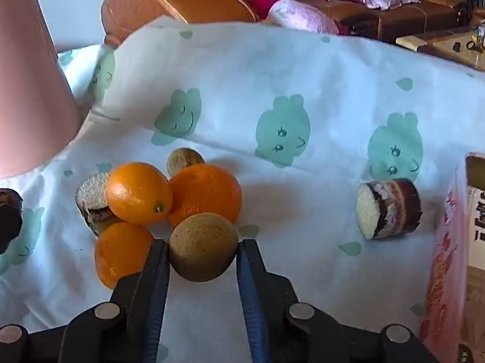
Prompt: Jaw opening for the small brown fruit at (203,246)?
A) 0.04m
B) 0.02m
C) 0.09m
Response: B) 0.02m

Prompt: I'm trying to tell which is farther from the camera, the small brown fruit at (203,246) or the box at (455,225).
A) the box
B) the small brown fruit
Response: A) the box

